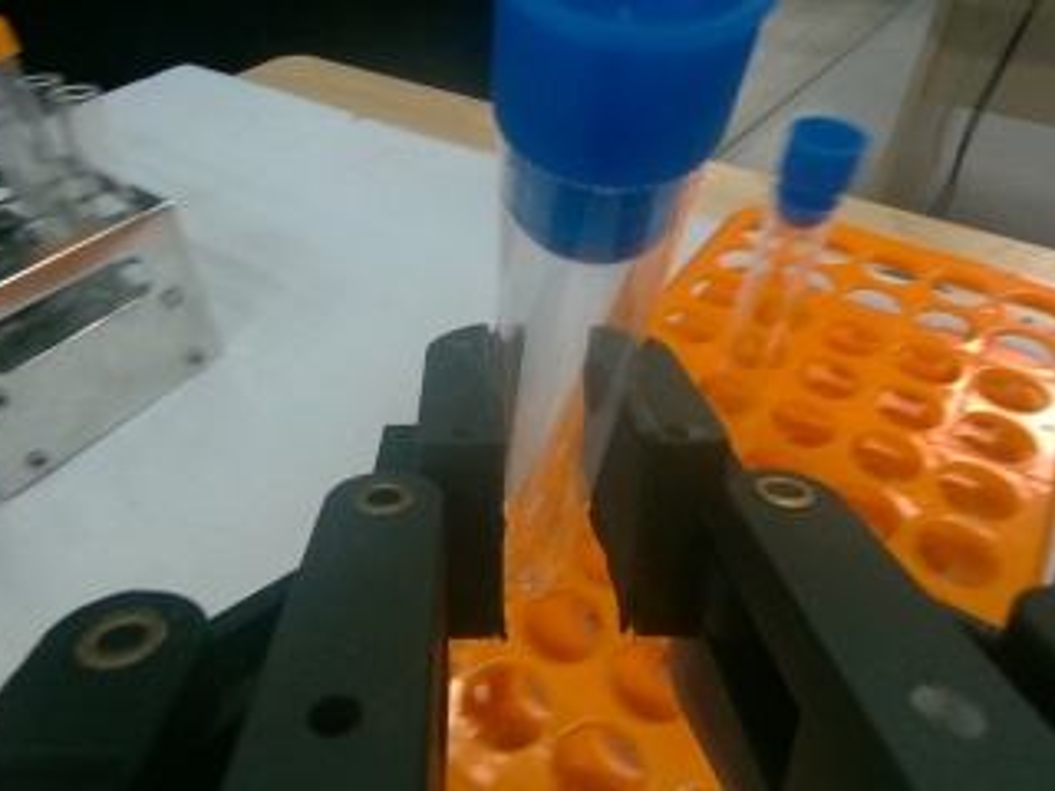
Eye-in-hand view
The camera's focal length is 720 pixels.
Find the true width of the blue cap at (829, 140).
1.4 cm
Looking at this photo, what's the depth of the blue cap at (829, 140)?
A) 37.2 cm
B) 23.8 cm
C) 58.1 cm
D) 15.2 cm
D)
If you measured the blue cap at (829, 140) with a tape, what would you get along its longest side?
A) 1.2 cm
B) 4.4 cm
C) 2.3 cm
C)
